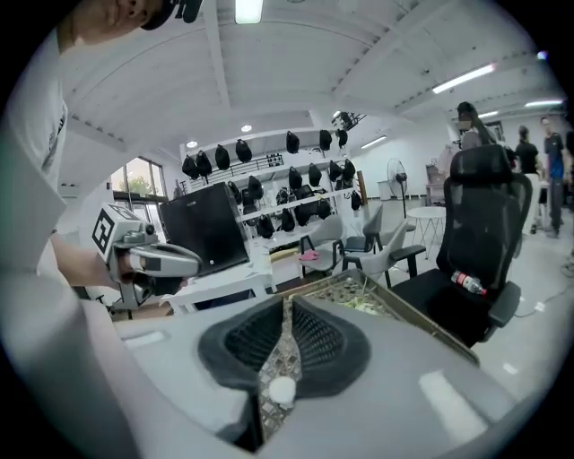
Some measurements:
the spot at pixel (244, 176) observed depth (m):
1.31
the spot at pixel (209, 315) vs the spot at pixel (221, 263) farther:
spot at pixel (221, 263)
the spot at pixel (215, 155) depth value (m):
1.18
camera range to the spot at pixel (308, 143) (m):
1.83
